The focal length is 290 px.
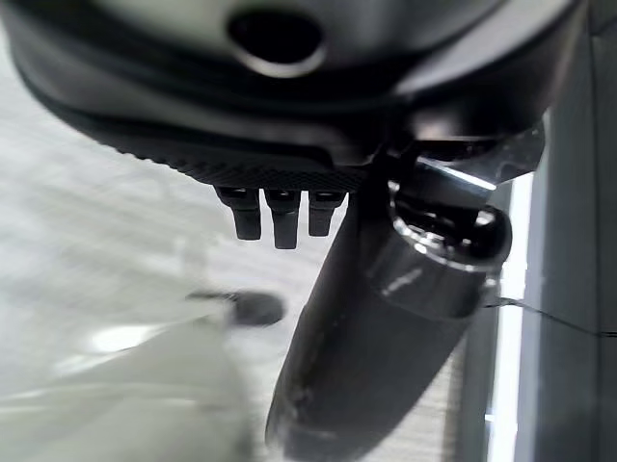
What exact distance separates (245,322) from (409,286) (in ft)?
1.846

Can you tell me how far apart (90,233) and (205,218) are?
19.8cm

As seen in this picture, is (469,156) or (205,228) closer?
(469,156)

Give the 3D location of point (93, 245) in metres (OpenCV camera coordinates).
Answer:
(-0.414, 0.005, 0.532)

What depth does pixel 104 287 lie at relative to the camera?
1.708ft

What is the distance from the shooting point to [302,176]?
0.248 ft

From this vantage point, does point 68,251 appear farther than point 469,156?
Yes

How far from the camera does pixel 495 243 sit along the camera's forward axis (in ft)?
0.215

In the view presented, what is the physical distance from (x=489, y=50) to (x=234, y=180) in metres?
0.063

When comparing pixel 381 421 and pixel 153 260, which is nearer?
pixel 381 421

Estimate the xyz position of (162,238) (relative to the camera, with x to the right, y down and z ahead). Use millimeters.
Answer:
(-309, -9, 567)

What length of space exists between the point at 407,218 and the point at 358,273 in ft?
0.056

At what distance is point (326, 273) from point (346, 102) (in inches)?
1.89

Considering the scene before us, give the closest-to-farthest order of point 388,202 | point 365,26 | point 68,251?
point 365,26 → point 388,202 → point 68,251

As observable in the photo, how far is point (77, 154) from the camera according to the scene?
546 millimetres

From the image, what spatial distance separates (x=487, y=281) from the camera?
0.208ft

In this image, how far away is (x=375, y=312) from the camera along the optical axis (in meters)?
0.069

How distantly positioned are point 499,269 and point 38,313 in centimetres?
65.9

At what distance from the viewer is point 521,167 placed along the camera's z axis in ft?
0.199

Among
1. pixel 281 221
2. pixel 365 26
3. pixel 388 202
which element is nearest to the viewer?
pixel 365 26

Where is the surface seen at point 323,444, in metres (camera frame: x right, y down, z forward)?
(0.000, 0.065, 0.095)

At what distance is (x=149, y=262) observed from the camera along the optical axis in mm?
553

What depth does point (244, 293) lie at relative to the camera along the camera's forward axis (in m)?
0.592
